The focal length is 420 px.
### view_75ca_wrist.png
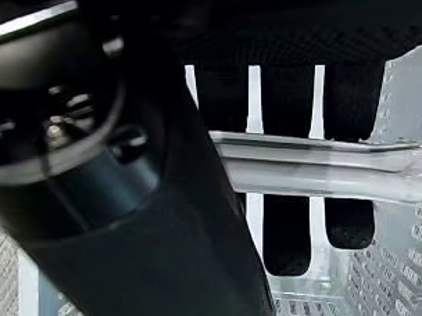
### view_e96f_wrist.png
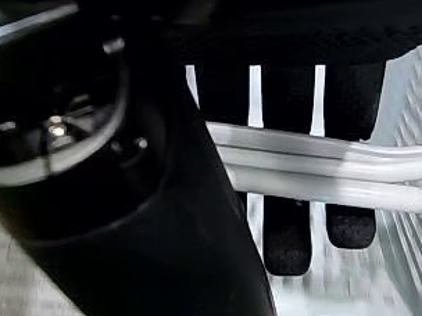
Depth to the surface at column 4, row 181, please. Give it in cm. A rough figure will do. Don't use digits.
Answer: five centimetres
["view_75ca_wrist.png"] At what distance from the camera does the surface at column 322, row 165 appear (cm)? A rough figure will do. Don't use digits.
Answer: ten centimetres
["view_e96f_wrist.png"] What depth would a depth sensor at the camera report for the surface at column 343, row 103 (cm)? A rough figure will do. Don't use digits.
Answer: eleven centimetres
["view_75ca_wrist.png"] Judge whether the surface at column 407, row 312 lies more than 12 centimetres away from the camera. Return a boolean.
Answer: true
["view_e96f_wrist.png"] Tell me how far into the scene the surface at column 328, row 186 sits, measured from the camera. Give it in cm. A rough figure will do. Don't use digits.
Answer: ten centimetres
